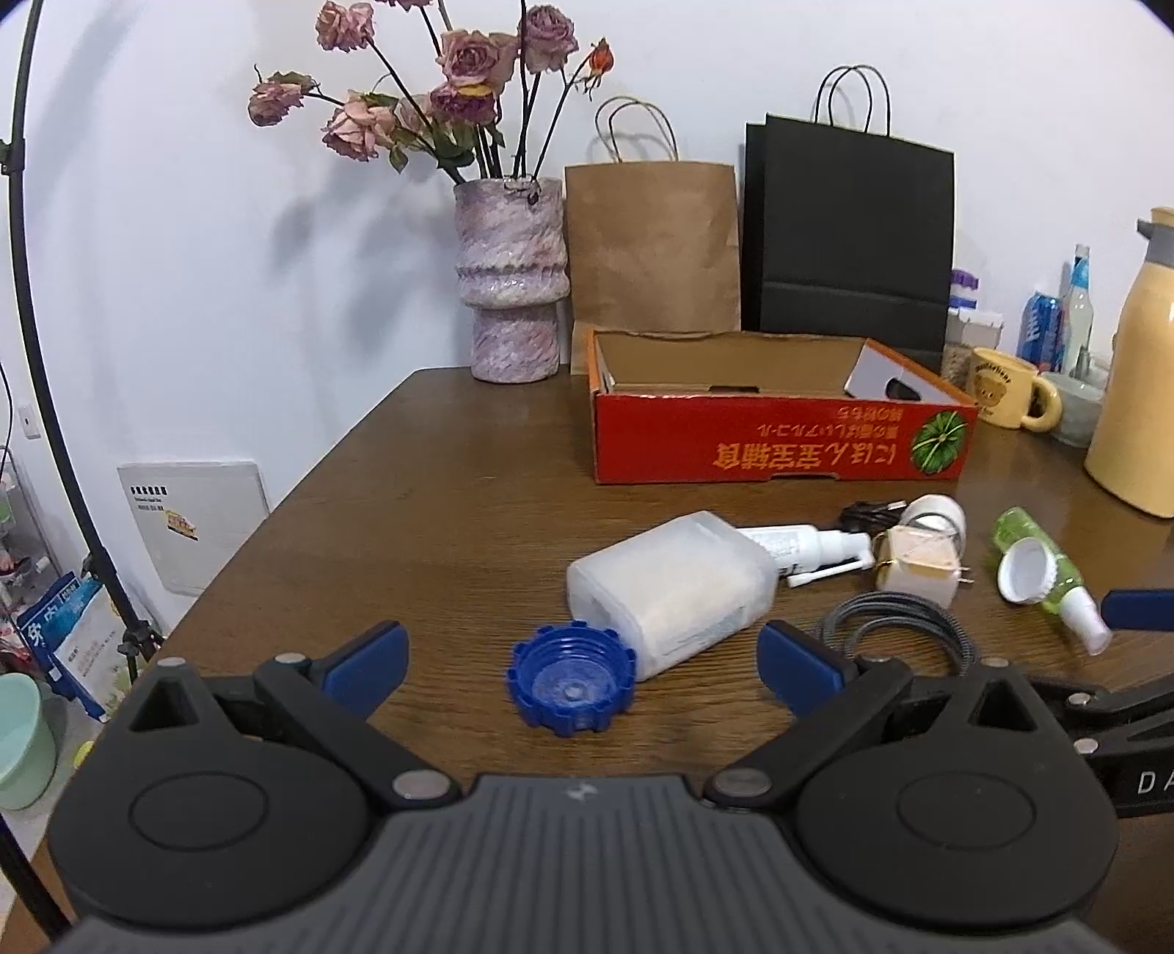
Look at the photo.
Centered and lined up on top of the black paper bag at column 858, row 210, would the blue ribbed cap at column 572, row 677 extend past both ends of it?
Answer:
no
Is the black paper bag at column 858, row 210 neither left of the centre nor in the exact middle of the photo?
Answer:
yes
